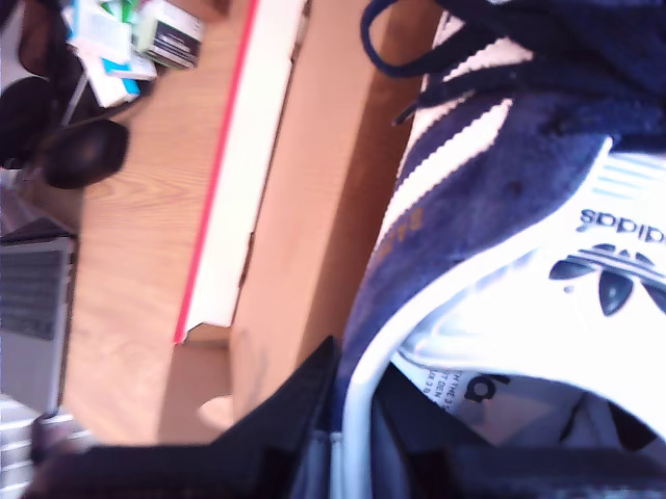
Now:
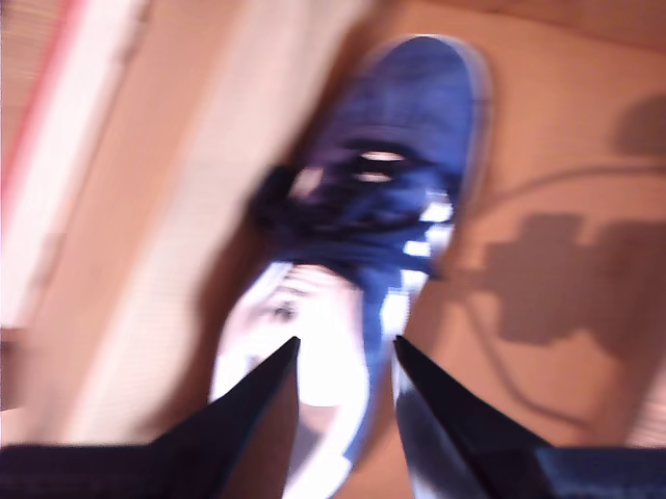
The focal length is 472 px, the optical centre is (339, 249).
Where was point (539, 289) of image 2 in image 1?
out of view
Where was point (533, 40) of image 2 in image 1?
out of view
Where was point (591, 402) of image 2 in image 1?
out of view
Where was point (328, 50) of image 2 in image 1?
out of view
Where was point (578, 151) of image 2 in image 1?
out of view
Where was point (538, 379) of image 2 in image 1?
out of view
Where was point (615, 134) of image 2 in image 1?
out of view
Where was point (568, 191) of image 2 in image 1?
out of view
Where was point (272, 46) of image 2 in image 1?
out of view
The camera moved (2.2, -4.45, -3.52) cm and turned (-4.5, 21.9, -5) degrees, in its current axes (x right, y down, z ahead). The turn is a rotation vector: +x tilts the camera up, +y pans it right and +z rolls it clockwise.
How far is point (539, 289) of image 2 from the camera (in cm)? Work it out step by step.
Same point in image 1: out of view, so can't triangulate
Estimated depth ≈ 25.8 cm
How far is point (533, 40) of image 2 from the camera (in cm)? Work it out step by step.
Same point in image 1: out of view, so can't triangulate
Estimated depth ≈ 26.8 cm
